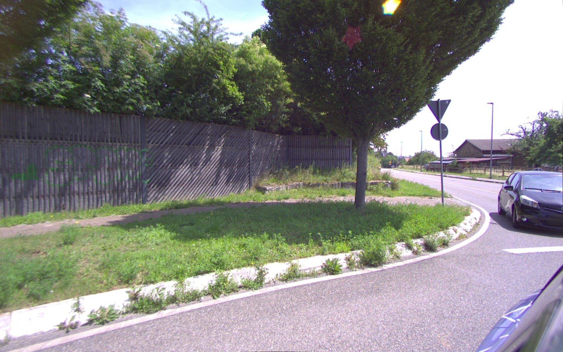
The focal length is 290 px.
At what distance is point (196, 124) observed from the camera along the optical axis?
11.5 meters

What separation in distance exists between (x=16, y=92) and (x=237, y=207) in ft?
21.0

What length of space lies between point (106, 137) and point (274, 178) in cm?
749

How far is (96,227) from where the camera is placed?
6143mm

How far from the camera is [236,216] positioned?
735 centimetres

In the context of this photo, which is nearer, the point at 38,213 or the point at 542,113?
the point at 38,213

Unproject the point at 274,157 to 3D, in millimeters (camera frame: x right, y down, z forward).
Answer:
(-155, -810, 15888)

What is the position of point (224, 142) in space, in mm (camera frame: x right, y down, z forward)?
(-2291, -1273, 12571)

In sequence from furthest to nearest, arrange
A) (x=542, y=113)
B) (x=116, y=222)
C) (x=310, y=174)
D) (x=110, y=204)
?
(x=542, y=113)
(x=310, y=174)
(x=110, y=204)
(x=116, y=222)

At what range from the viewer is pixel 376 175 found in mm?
16534

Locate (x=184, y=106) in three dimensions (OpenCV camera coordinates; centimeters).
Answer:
(-340, -230, 1058)

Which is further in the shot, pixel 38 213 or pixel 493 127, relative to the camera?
pixel 493 127

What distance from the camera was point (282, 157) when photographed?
658 inches

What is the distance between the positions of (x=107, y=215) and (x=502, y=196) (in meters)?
12.7

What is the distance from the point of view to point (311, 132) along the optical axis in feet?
56.7

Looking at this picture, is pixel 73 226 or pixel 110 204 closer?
pixel 73 226

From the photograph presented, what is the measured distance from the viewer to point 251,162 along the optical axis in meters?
13.7

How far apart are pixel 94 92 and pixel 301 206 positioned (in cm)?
714

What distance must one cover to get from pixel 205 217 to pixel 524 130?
51.1m

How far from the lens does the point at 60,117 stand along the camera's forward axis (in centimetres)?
826

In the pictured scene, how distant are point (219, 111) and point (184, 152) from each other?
7.02 ft

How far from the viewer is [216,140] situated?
12222 millimetres

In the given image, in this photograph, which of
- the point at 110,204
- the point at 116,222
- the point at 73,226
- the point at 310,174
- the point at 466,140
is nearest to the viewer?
the point at 73,226
